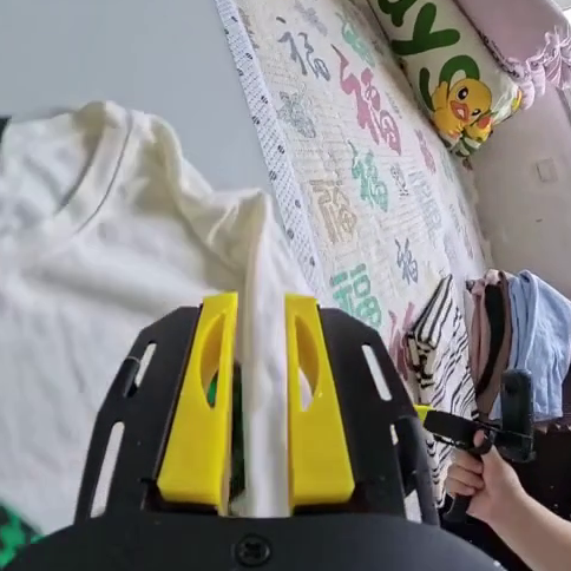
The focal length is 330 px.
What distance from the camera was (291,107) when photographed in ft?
1.174

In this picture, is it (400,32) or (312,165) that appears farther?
(400,32)

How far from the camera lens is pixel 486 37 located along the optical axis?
0.636m

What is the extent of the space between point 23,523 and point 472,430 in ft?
1.386

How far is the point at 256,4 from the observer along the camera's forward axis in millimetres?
361

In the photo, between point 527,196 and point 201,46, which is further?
point 527,196

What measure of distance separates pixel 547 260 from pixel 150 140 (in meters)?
1.493

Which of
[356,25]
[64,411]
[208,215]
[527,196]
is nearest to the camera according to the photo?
[64,411]

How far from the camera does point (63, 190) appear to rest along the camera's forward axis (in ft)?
0.522

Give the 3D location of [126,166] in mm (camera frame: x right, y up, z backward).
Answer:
(-101, 77, -189)

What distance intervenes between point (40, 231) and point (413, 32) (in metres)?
1.012

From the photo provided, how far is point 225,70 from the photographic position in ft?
0.925

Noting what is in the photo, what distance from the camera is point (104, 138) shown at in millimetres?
177

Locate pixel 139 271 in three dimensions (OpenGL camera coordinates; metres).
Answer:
(-0.088, 0.009, -0.189)

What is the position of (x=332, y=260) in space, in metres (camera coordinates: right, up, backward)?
(0.050, 0.027, -0.354)

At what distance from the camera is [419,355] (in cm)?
44.9

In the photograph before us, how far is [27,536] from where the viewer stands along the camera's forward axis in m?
0.109

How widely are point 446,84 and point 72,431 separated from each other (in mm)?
1022

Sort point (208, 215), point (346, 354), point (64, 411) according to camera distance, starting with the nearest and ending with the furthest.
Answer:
1. point (346, 354)
2. point (64, 411)
3. point (208, 215)

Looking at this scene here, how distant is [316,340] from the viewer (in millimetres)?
99

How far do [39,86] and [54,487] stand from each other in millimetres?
242

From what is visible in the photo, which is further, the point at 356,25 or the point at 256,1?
the point at 356,25

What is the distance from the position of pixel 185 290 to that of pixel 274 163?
165 millimetres
